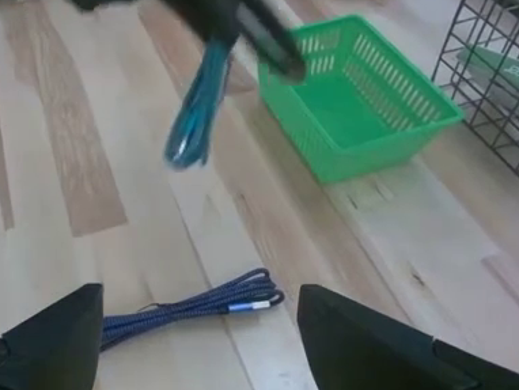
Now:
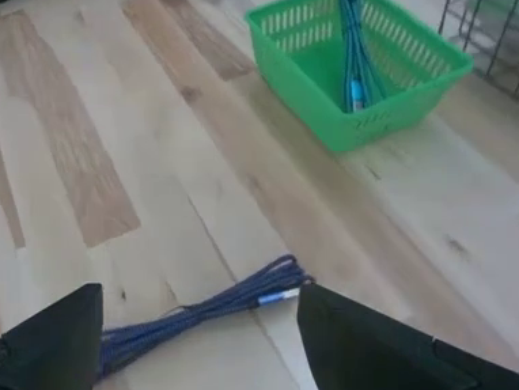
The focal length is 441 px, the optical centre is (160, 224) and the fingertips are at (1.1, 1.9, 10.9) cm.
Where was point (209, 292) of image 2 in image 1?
[184, 293]
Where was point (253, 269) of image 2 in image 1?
[228, 278]
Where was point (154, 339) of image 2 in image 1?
[126, 331]
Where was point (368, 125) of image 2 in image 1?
[357, 160]
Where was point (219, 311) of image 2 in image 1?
[191, 313]
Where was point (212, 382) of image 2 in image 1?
[176, 379]
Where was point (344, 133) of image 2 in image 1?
[333, 164]
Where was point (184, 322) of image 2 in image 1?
[156, 319]
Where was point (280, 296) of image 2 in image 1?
[250, 306]
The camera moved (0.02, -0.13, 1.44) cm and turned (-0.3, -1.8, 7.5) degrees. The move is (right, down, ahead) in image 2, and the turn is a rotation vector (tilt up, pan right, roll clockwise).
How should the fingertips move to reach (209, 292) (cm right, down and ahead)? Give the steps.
Same point in image 1: (184, 293)
Lens distortion: small
With the camera's turn undone = (184, 293) rotated by (0.3, 1.8, -7.5) degrees = (207, 286)
Shift in y = 286 − 292 = -6 px, too small to triangulate
Depth by eye ≈ 30.8 cm
Right of the camera = (x − centre x) × depth ÷ focal length = (209 − 160) × 30.8 ÷ 441 = 3.4 cm
Down from the camera = (y − centre y) × depth ÷ focal length = (292 − 224) × 30.8 ÷ 441 = 4.7 cm
Offset = (right, down, depth) − fingertips = (3.4, 4.7, 30.8) − (1.1, 1.9, 10.9) = (2.3, 2.8, 19.9) cm
Would the fingertips close on that exact spot? no
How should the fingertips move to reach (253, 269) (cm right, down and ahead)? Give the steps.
Same point in image 1: (228, 278)
Lens distortion: small
With the camera's turn undone = (228, 278) rotated by (0.3, 1.8, -7.5) degrees = (249, 266)
Shift in x = 249 − 253 = -4 px, too small to triangulate
Depth by eye ≈ 31.3 cm
Right of the camera = (x − centre x) × depth ÷ focal length = (253 − 160) × 31.3 ÷ 441 = 6.6 cm
Down from the camera = (y − centre y) × depth ÷ focal length = (269 − 224) × 31.3 ÷ 441 = 3.2 cm
Offset = (right, down, depth) − fingertips = (6.6, 3.2, 31.3) − (1.1, 1.9, 10.9) = (5.5, 1.3, 20.4) cm
Would the fingertips close on that exact spot? no
